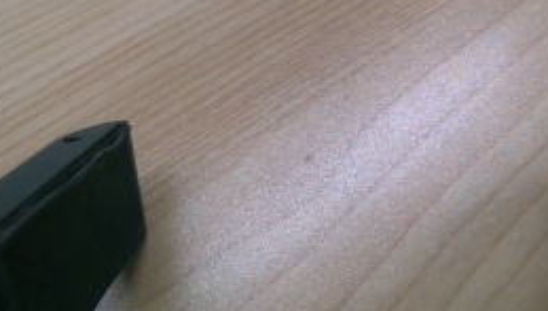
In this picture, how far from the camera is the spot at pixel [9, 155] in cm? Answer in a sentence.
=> The camera is separated from the spot at pixel [9, 155] by 11.0 centimetres.
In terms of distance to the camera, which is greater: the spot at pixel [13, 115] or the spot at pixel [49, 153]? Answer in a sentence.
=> Comparing the spot at pixel [13, 115] with the spot at pixel [49, 153], the object at greater depth is the spot at pixel [13, 115].
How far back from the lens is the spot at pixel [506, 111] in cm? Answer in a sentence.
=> Measured from the camera, the spot at pixel [506, 111] is 10.1 centimetres away.
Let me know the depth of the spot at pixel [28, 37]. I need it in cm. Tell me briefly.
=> The depth of the spot at pixel [28, 37] is 12.2 centimetres.
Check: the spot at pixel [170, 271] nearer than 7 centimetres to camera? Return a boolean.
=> false
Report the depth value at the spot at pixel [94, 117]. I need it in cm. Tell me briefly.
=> The depth of the spot at pixel [94, 117] is 11.1 centimetres.
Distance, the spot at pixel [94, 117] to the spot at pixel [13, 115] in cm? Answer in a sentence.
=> From the spot at pixel [94, 117] to the spot at pixel [13, 115] it is 1.9 centimetres.
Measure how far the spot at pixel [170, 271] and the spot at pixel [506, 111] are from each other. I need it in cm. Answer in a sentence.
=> The spot at pixel [170, 271] and the spot at pixel [506, 111] sit about 8.2 centimetres from each other.
